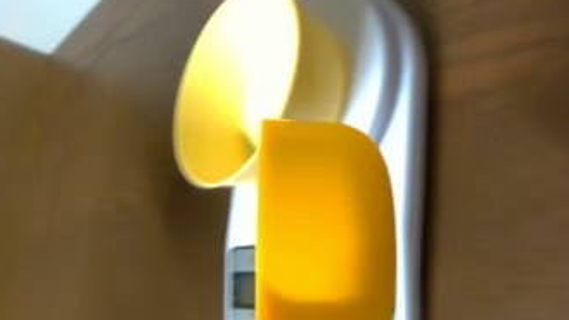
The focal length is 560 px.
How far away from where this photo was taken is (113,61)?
2.457 feet

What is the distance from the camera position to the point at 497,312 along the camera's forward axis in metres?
0.252

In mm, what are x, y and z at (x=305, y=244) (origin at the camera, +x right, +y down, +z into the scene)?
(4, 16, 107)

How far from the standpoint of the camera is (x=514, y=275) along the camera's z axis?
25.1cm

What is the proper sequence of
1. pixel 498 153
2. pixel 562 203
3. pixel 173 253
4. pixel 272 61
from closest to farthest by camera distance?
1. pixel 562 203
2. pixel 498 153
3. pixel 272 61
4. pixel 173 253

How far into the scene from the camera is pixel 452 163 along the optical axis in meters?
0.293

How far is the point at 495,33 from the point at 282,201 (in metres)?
0.226

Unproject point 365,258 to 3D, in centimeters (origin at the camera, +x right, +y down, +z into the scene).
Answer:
(1.6, 1.9, 10.9)

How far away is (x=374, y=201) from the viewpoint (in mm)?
114

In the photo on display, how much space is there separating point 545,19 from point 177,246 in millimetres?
336

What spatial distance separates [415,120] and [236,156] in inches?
4.58

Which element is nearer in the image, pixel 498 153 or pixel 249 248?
pixel 498 153

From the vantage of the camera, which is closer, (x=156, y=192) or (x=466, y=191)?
(x=466, y=191)

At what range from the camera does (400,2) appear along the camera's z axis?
356 millimetres

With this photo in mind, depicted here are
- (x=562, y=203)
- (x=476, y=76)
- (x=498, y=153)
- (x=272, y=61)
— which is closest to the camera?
(x=562, y=203)

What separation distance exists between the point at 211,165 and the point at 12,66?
0.826m

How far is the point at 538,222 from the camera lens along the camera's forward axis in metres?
0.250

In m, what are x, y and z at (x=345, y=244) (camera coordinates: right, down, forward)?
(0.012, 0.016, 0.108)

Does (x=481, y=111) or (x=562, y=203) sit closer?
(x=562, y=203)

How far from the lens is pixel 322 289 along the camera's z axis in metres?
0.105

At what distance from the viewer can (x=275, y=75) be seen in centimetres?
35.4

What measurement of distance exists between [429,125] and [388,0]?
7.8cm

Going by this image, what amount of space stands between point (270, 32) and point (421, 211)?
0.139 meters
